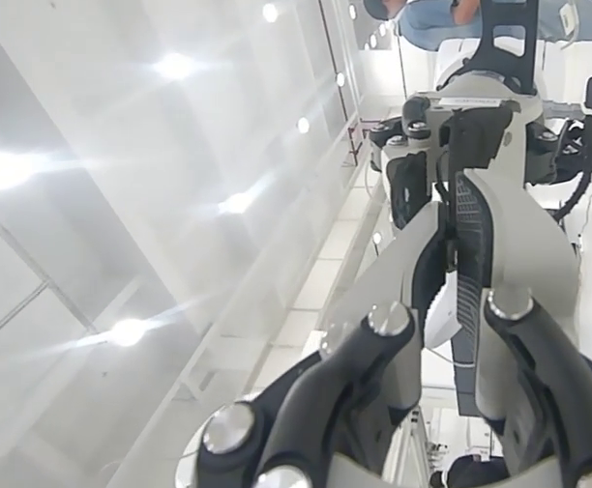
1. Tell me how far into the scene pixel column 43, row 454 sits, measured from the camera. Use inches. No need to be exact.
Somewhere near 164 inches.
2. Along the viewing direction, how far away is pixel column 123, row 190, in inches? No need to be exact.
About 171 inches from the camera.
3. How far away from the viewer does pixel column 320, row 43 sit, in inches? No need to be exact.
Looks like 245 inches.
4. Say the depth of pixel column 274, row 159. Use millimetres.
Estimated at 5719 millimetres.
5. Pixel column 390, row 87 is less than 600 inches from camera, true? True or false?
true
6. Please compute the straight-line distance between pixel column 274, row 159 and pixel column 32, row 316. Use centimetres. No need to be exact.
approx 274 centimetres
